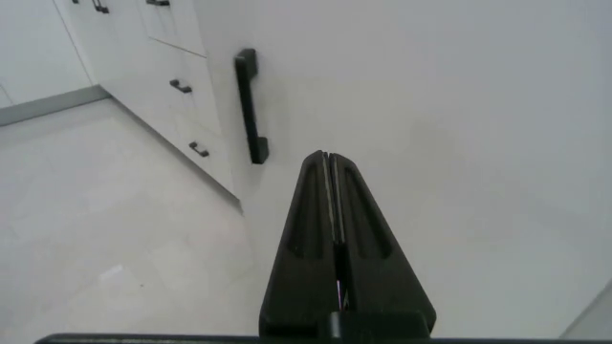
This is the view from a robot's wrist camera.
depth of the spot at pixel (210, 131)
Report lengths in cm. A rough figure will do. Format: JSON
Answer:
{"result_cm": 91}
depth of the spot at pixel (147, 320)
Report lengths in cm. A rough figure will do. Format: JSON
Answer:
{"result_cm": 83}
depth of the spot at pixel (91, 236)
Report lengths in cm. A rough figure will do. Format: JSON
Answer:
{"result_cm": 111}
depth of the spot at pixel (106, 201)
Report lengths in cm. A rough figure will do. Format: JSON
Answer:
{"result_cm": 128}
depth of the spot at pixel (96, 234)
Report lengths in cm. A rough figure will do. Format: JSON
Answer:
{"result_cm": 112}
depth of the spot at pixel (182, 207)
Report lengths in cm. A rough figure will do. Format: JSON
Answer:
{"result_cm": 123}
